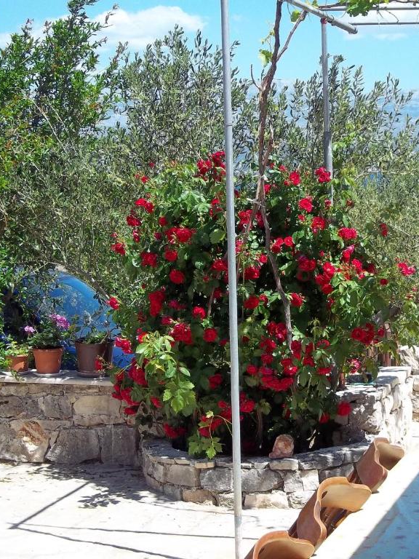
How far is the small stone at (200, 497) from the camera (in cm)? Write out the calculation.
Endpoints: (181, 495), (213, 496)
True size ≈ 21.9 cm
Size in the image = √((213 - 181)² + (496 - 495)²) = 32 px
Focal length ≈ 830 px
Distance = focal length × true size / size in the image = 830 × 21.9 / 32 = 568.0 cm
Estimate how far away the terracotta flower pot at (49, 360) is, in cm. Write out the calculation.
Endpoints: (32, 351), (63, 351)
True size ≈ 25.2 cm
Size in the image = 63 - 32 = 31 px
Distance = focal length × true size / size in the image = 830 × 25.2 / 31 = 674.7 cm
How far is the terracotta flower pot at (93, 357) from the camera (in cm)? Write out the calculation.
Endpoints: (91, 342), (91, 376)
True size ≈ 28.0 cm
Size in the image = 376 - 342 = 34 px
Distance = focal length × true size / size in the image = 830 × 28.0 / 34 = 683.5 cm
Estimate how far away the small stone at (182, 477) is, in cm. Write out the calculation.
Endpoints: (166, 474), (197, 476)
True size ≈ 21.9 cm
Size in the image = √((197 - 166)² + (476 - 474)²) = 31 px
Distance = focal length × true size / size in the image = 830 × 21.9 / 31 = 586.4 cm
